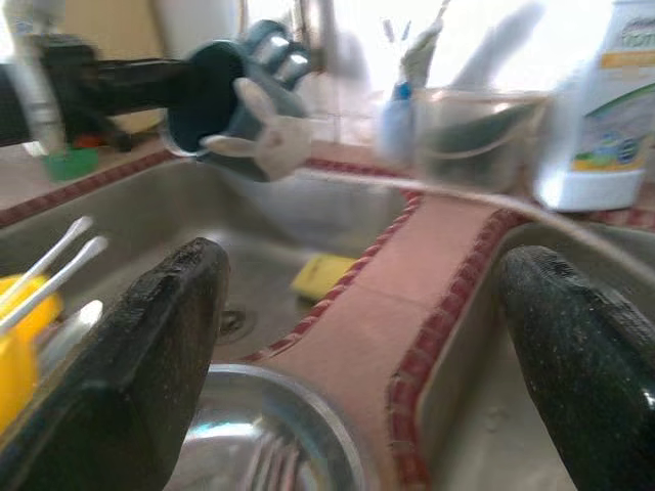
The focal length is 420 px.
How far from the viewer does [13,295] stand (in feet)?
0.69

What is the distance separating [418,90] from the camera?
15.66 inches

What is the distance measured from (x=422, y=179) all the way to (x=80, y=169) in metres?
0.44

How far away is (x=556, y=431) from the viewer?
0.250 feet

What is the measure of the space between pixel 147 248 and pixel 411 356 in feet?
1.58

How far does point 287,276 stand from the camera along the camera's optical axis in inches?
22.47

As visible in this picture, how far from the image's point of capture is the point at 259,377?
19.8 centimetres

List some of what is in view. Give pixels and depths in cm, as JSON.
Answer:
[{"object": "steel bowl", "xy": [256, 439], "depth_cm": 18.9}]

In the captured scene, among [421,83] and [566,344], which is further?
[421,83]

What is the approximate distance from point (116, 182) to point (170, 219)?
96mm

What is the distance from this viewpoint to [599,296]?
0.07m

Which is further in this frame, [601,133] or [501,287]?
[601,133]

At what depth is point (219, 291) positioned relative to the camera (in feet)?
0.31

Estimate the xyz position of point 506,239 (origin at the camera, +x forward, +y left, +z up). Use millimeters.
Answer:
(360, -157, 0)

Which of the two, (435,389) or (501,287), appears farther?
(435,389)

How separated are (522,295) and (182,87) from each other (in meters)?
0.27

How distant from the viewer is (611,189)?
13.59 inches

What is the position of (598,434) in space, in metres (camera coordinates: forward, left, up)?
(0.065, -0.043, -0.031)
